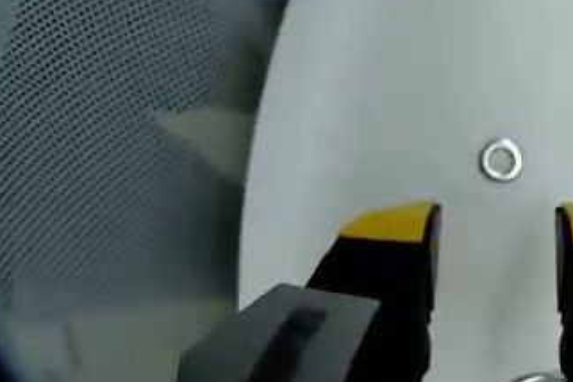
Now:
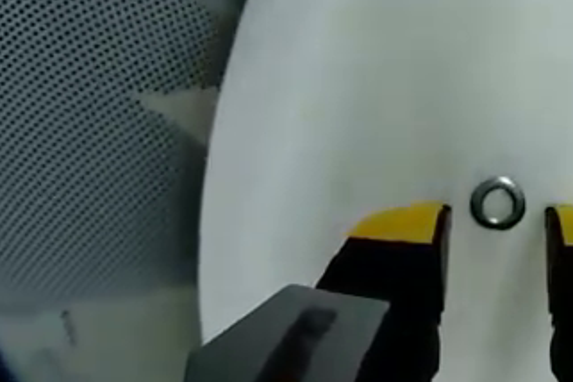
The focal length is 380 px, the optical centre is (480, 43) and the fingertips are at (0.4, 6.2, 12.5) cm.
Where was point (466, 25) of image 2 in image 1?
[466, 32]
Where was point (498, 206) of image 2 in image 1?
[501, 162]
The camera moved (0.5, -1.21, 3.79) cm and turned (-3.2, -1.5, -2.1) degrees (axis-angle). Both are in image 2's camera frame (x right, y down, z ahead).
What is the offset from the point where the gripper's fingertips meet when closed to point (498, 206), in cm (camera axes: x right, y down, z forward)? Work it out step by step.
Same point in image 1: (501, 162)
Lens distortion: too large to triangulate
Depth ≈ 12.2 cm
Right of the camera ≈ 0.6 cm
Down from the camera ≈ 5.6 cm
From the fingertips = (right, down, depth) - fingertips = (0.6, 5.6, 12.2) - (0.4, 6.2, 12.5) = (0.2, -0.6, -0.3) cm
Between the fingers? yes
